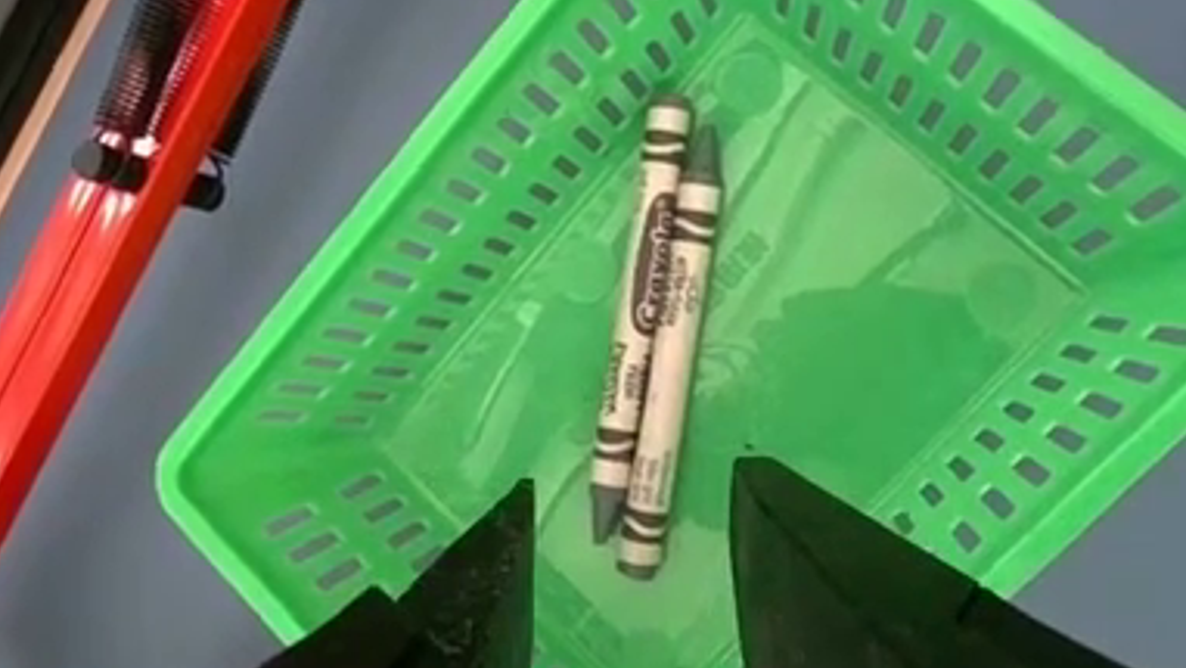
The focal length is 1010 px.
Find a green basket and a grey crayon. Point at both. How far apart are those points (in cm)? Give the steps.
Green basket: pixel (1023, 265), depth ≈ 18.9 cm
Grey crayon: pixel (700, 194), depth ≈ 19.9 cm
Gap across the image ≈ 6.1 cm
Depth gap = 19.9 - 18.9 = 1.0 cm
Straight-line distance = √(gap across the image² + depth gap²) = √(6.1² + 1.0²) = 6.2 cm
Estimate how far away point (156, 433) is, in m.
0.25
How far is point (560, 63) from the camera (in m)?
0.17
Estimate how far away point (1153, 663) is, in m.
0.18
